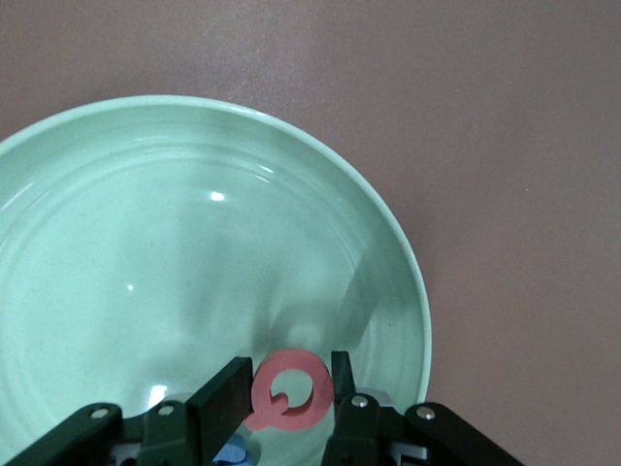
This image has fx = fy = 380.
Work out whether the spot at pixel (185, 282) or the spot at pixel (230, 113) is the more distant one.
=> the spot at pixel (185, 282)
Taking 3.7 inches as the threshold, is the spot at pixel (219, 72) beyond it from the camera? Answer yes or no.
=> yes
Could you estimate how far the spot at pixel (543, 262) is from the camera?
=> 7.2 inches
